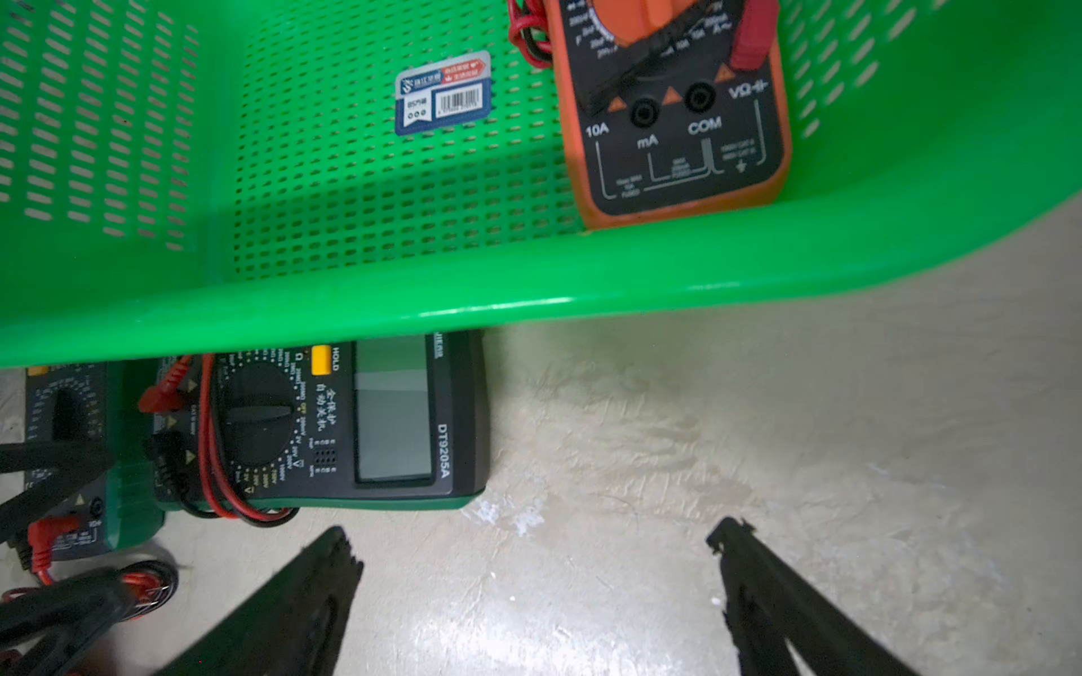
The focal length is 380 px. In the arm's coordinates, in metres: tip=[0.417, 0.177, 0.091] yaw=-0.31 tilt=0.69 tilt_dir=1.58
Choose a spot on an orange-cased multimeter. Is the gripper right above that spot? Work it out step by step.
Orange-cased multimeter: pixel (674, 109)
Where the gripper would land: (578, 491)
Gap right in the picture ~ 0.042 m
Gap up in the picture ~ 0.132 m
Picture right, in the arm's axes = (cos(yaw), sin(yaw)) = (cos(-0.31), sin(-0.31)) = (0.952, -0.305)
Picture up, in the arm's axes = (-sin(yaw), cos(yaw)) = (0.305, 0.952)
Move = gap right * picture right + gap up * picture up = 0.042 * (0.952, -0.305) + 0.132 * (0.305, 0.952) = (0.080, 0.113) m
Goal = tip + move = (0.417, 0.177) + (0.080, 0.113) = (0.497, 0.290) m
Distance to move = sqrt(0.080**2 + 0.113**2) = 0.138 m
Lined up (within 0.02 m)? 0.138 >= 0.02, so no
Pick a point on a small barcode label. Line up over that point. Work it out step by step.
Small barcode label: pixel (456, 102)
Where the gripper would land: (578, 491)
Gap right in the picture ~ -0.060 m
Gap up in the picture ~ 0.179 m
Picture right, in the arm's axes = (cos(yaw), sin(yaw)) = (cos(-0.31), sin(-0.31)) = (0.952, -0.305)
Picture up, in the arm's axes = (-sin(yaw), cos(yaw)) = (0.305, 0.952)
Move = gap right * picture right + gap up * picture up = -0.060 * (0.952, -0.305) + 0.179 * (0.305, 0.952) = (-0.003, 0.189) m
Goal = tip + move = (0.417, 0.177) + (-0.003, 0.189) = (0.414, 0.366) m
Distance to move = sqrt((-0.003)**2 + 0.189**2) = 0.189 m
Lined up to begin with (within 0.02 m)? 0.189 >= 0.02, so no
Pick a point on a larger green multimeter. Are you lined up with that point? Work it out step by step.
Larger green multimeter: pixel (355, 423)
Where the gripper would land: (578, 491)
Gap right in the picture ~ -0.097 m
Gap up in the picture ~ 0.027 m
Picture right, in the arm's axes = (cos(yaw), sin(yaw)) = (cos(-0.31), sin(-0.31)) = (0.952, -0.305)
Picture up, in the arm's axes = (-sin(yaw), cos(yaw)) = (0.305, 0.952)
Move = gap right * picture right + gap up * picture up = -0.097 * (0.952, -0.305) + 0.027 * (0.305, 0.952) = (-0.084, 0.055) m
Goal = tip + move = (0.417, 0.177) + (-0.084, 0.055) = (0.333, 0.232) m
Distance to move = sqrt((-0.084)**2 + 0.055**2) = 0.100 m
Lined up (within 0.02 m)? 0.100 >= 0.02, so no
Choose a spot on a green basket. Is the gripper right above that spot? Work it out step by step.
Green basket: pixel (208, 167)
Where the gripper would land: (578, 491)
Gap right in the picture ~ -0.223 m
Gap up in the picture ~ 0.167 m
Picture right, in the arm's axes = (cos(yaw), sin(yaw)) = (cos(-0.31), sin(-0.31)) = (0.952, -0.305)
Picture up, in the arm's axes = (-sin(yaw), cos(yaw)) = (0.305, 0.952)
Move = gap right * picture right + gap up * picture up = -0.223 * (0.952, -0.305) + 0.167 * (0.305, 0.952) = (-0.161, 0.227) m
Goal = tip + move = (0.417, 0.177) + (-0.161, 0.227) = (0.256, 0.404) m
Distance to move = sqrt((-0.161)**2 + 0.227**2) = 0.278 m
Lined up (within 0.02 m)? 0.278 >= 0.02, so no
